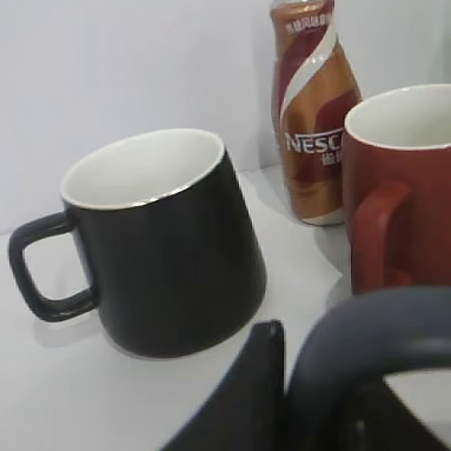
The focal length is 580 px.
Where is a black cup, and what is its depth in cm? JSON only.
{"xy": [158, 218], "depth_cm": 25.0}
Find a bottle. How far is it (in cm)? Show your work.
Location: (314, 94)
Endpoints: (273, 87), (356, 84)
Span in the image = √((356 - 273)² + (87 - 84)²) = 83 px
Physical span ≈ 4.7 cm
Distance = focal length × physical span / span in the image = 580 × 4.7 / 83 = 32.8 cm
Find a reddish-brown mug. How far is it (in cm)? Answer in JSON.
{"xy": [430, 159], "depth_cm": 24.9}
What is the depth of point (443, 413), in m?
0.229
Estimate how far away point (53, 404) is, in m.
0.270
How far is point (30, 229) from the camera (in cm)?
27.0
